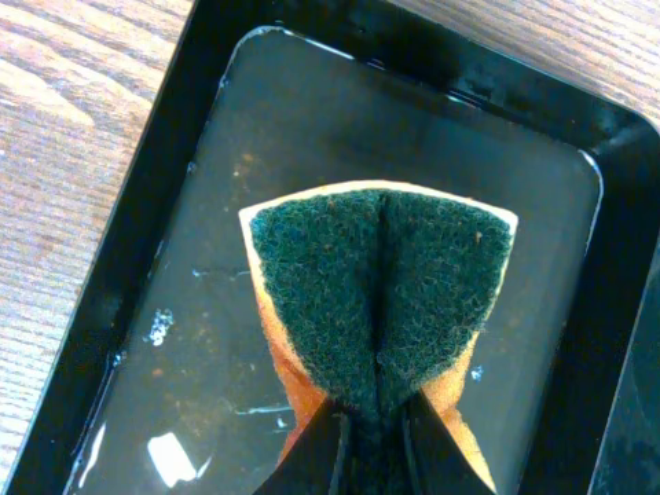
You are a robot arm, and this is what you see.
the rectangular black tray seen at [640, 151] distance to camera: 6.7 in
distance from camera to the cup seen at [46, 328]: Not in the image
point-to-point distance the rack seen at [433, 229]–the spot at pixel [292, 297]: Not visible
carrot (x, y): Not in view
